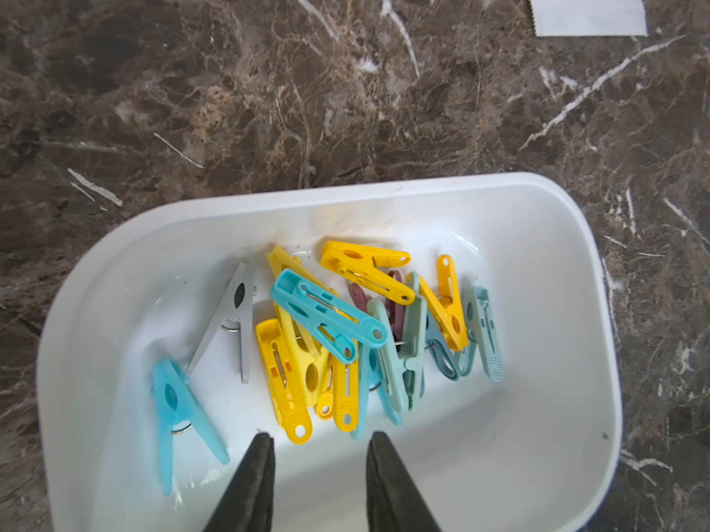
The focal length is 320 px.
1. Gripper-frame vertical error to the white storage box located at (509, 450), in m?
Down 0.093 metres
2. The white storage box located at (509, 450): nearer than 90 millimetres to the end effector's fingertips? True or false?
False
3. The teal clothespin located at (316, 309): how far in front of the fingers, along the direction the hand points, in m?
0.057 metres
